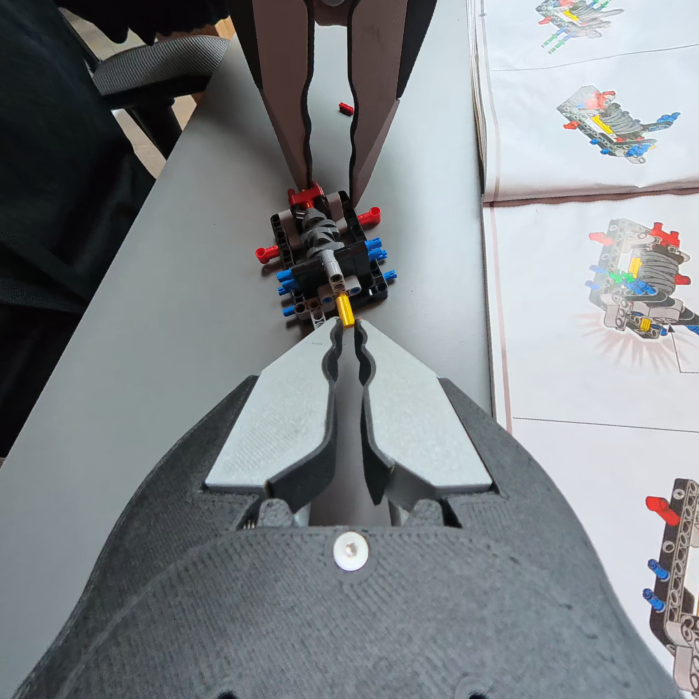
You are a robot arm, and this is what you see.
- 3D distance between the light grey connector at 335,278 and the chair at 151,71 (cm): 43
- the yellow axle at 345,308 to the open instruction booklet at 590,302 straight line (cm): 12
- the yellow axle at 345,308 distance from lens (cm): 15
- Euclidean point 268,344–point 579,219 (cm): 19
